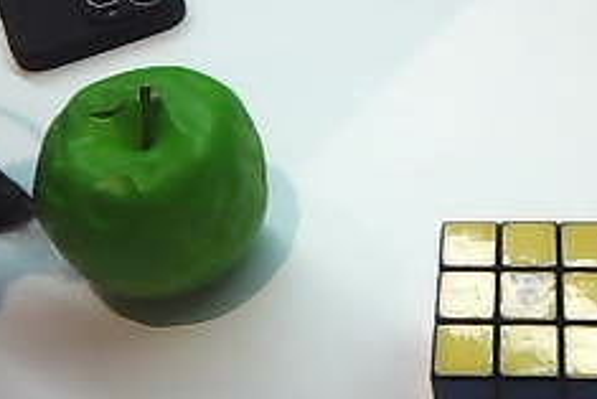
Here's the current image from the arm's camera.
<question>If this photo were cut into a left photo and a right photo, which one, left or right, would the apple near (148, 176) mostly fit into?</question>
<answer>left</answer>
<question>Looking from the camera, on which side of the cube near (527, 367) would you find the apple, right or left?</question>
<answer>left</answer>
